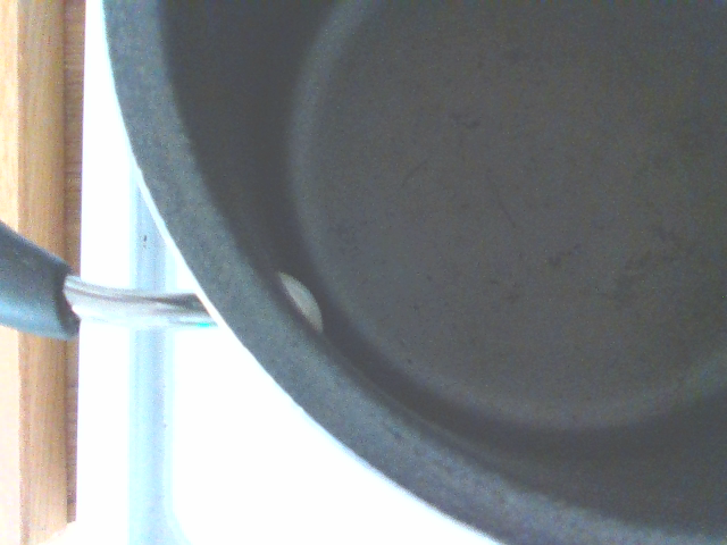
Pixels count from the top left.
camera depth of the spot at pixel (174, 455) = 217 millimetres
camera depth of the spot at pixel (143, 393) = 216 millimetres
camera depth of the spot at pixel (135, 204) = 218 millimetres
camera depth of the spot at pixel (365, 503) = 217 millimetres
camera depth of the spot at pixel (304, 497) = 217 millimetres
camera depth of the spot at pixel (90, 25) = 222 millimetres
